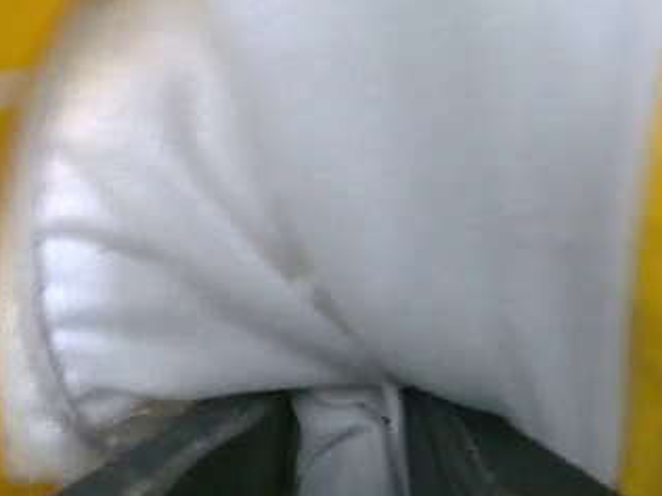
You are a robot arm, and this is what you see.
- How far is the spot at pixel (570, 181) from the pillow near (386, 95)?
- Looks like 2.4 cm.
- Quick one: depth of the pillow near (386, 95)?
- Somewhere near 10.0 cm.
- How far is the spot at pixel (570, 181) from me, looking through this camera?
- It's roughly 9.7 cm from the lens.
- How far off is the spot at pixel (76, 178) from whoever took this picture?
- It's about 11.1 cm away.
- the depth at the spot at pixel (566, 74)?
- The camera is 9.6 cm from the spot at pixel (566, 74).
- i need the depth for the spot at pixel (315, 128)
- Roughly 10.1 cm.
